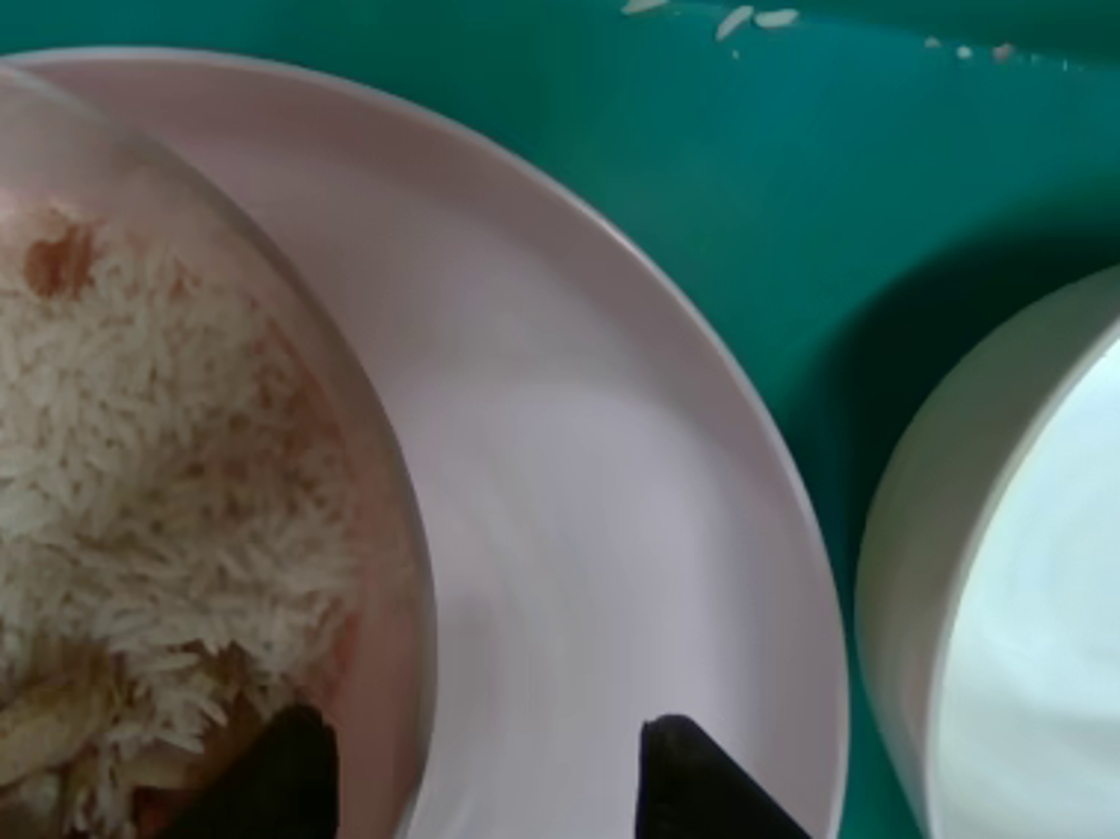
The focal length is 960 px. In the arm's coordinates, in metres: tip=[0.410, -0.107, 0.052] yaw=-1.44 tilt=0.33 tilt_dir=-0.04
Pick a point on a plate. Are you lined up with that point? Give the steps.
Plate: at (636, 589)
Going straight down, the gripper lands at: (464, 587)
Gap right in the picture ≈ 0.026 m
Gap up in the picture ≈ 0.000 m
Picture right, in the arm's axes = (cos(yaw), sin(yaw)) = (cos(-1.44), sin(-1.44)) = (0.130, -0.991)
Picture up, in the arm's axes = (-sin(yaw), cos(yaw)) = (0.991, 0.130)
Move = gap right × picture right + gap up × picture up = 0.026 × (0.130, -0.991) + 0.000 × (0.991, 0.130) = (0.003, -0.026) m
Goal = tip + move = (0.410, -0.107) + (0.003, -0.026) = (0.413, -0.133) m
Length of the move = √(0.003² + (-0.026)²) = 0.026 m
Lined up (within 0.02 m)? 0.026 ≥ 0.02, so no
